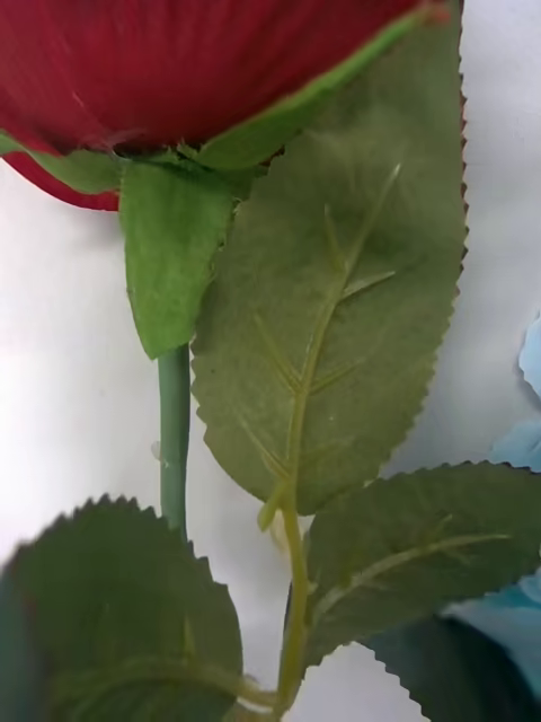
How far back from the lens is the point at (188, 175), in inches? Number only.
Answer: 2.5
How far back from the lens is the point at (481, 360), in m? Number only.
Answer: 0.105
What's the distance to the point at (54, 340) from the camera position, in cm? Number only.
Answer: 11.4
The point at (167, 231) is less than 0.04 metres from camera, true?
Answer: no
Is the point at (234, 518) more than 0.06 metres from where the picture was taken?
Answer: yes
